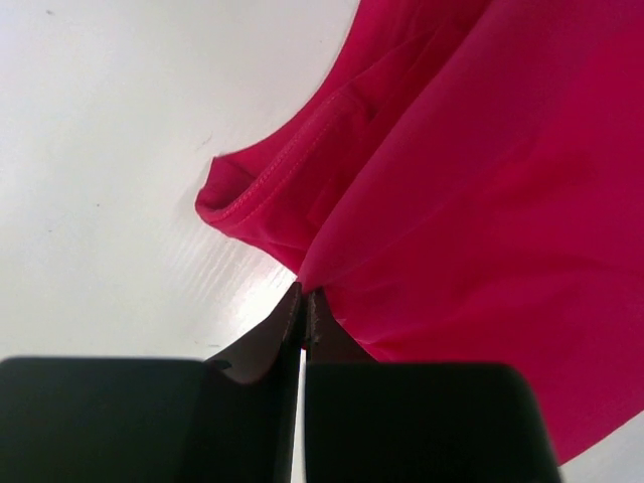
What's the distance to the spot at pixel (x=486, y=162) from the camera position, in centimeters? The spot at pixel (x=486, y=162) sits about 17.7 centimeters away.
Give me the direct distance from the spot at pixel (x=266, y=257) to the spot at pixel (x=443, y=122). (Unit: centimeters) Somewhere around 11.6 centimeters.
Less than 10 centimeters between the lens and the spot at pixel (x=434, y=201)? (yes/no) no
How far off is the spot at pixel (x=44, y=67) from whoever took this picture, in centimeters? Somewhere near 21.6 centimeters.
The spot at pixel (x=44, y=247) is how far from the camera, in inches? 9.4 inches, roughly.
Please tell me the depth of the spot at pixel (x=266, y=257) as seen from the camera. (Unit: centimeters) 22.3 centimeters from the camera.
